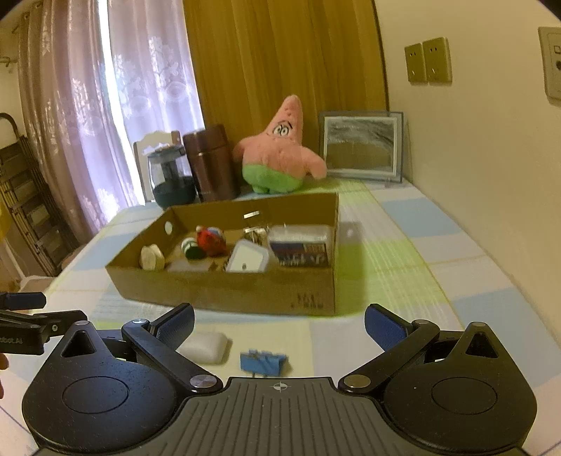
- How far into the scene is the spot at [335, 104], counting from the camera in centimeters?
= 60.8
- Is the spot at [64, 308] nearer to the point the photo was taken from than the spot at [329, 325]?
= No
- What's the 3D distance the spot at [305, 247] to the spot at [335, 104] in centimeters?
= 47.1
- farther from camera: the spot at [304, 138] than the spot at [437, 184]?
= Yes
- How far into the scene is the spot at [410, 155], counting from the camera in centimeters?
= 55.0
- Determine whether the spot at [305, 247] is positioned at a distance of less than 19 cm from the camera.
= No
